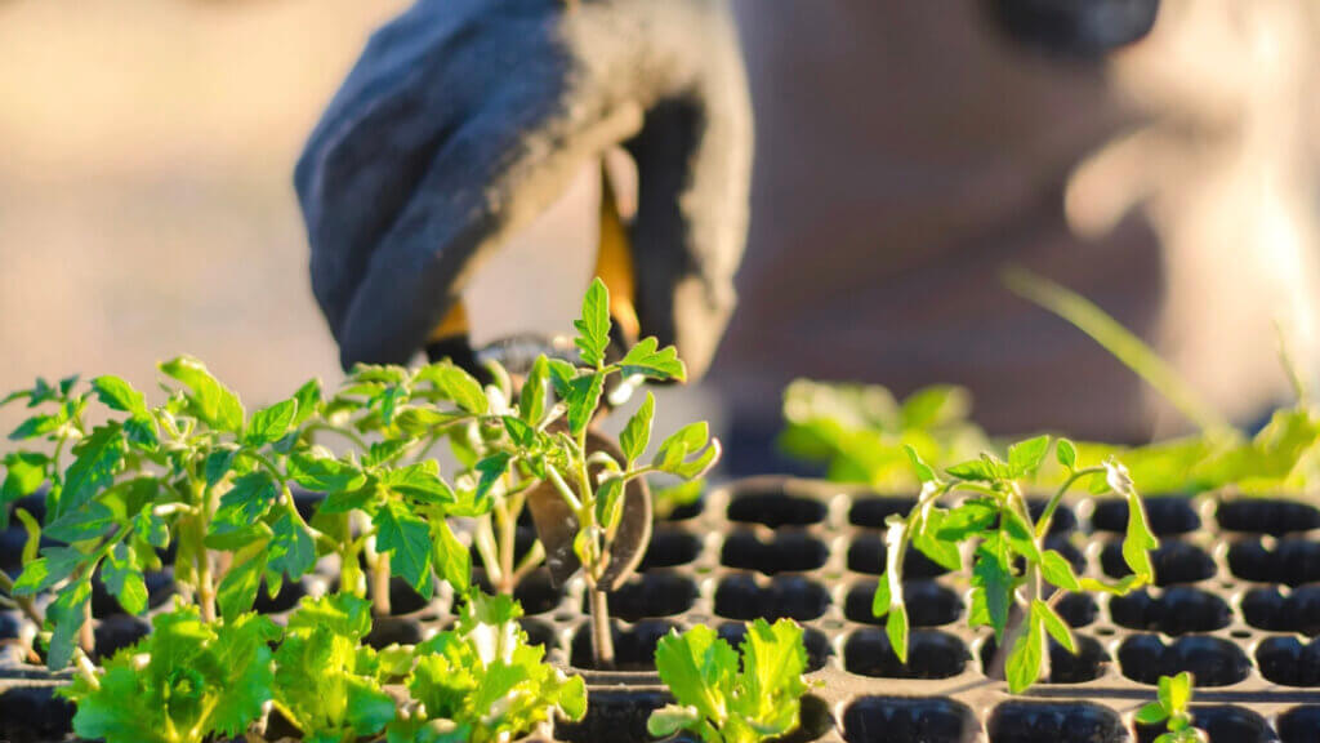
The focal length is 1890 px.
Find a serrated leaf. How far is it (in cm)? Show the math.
Pixel: (994, 582)
Opposite edges: (988, 539), (1000, 640)
Size in pixels = √((1000 − 988)² + (640 − 539)²) = 102 px
True size ≈ 2.3 cm
Depth = focal length × true size / size in pixels = 1890 × 2.3 / 102 = 42.6 cm
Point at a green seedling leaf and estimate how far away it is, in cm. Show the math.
Pixel: (405, 544)
Opposite edges: (386, 501), (428, 597)
Size in pixels = √((428 − 386)² + (597 − 501)²) = 105 px
True size ≈ 2.4 cm
Depth = focal length × true size / size in pixels = 1890 × 2.4 / 105 = 43.2 cm
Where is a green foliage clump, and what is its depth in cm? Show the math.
Pixel: (1007, 550)
Opposite edges: (881, 577), (1147, 524)
Size in pixels = √((1147 − 881)² + (577 − 524)²) = 271 px
True size ≈ 6.2 cm
Depth = focal length × true size / size in pixels = 1890 × 6.2 / 271 = 43.2 cm
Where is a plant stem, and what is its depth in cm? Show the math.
Pixel: (601, 630)
Opposite edges: (593, 582), (605, 670)
Size in pixels = √((605 − 593)² + (670 − 582)²) = 89 px
True size ≈ 2.4 cm
Depth = focal length × true size / size in pixels = 1890 × 2.4 / 89 = 51.0 cm
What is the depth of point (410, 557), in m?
0.422
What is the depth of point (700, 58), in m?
0.703
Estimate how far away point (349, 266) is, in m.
0.656
